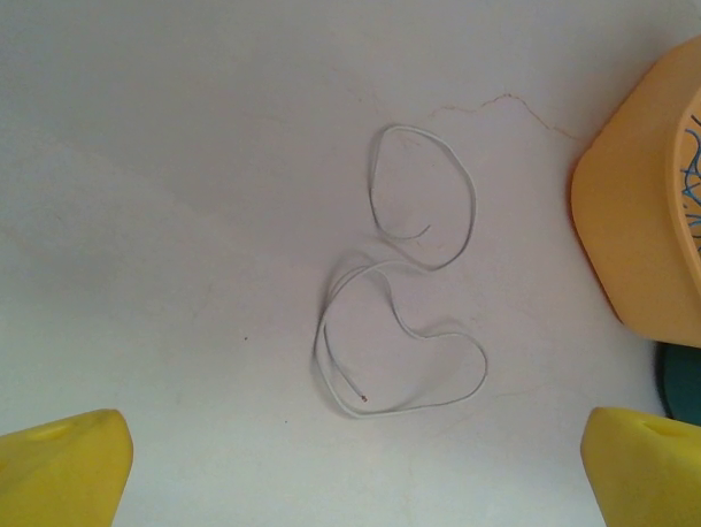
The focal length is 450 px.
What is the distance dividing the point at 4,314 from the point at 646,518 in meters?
0.161

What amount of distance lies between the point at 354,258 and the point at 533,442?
0.155 meters

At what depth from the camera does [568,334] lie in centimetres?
27.3

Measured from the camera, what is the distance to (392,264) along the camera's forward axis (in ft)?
0.669

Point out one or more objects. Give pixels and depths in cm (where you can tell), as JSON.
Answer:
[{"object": "orange tray", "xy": [639, 241], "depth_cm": 24.4}, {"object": "loose white cable", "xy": [399, 322]}]

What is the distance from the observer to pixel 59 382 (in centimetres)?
13.4

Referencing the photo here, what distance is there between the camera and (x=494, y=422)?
23.5 cm

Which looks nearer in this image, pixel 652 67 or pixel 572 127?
pixel 572 127

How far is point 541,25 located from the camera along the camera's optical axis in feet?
0.898

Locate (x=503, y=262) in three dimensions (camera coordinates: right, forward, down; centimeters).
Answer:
(8.3, 24.4, 0.0)

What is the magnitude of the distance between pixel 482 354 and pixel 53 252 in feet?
0.630

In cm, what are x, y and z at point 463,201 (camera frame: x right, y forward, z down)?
(5.8, 23.0, -3.1)

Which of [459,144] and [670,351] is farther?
[670,351]

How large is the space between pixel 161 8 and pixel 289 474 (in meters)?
0.175

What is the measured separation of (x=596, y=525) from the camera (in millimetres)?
280

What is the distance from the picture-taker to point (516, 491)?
242 millimetres

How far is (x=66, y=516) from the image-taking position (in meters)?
0.075

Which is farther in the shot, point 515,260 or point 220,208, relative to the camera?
point 515,260
